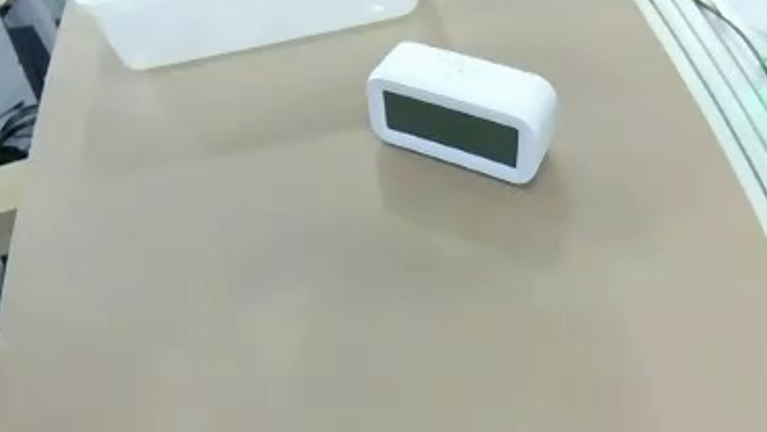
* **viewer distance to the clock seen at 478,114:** 50.3 centimeters
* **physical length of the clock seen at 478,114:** 14.1 centimeters
